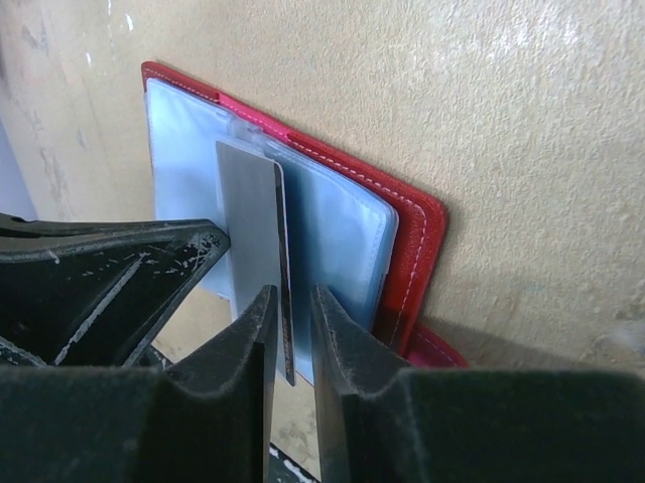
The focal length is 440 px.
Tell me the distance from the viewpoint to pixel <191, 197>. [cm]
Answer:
19.4
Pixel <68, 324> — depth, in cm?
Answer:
15.7
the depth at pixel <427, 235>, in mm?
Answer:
114
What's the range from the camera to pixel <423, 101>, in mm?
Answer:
107
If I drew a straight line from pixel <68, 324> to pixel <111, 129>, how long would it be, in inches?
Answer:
6.0
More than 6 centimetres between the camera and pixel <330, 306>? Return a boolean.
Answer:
True
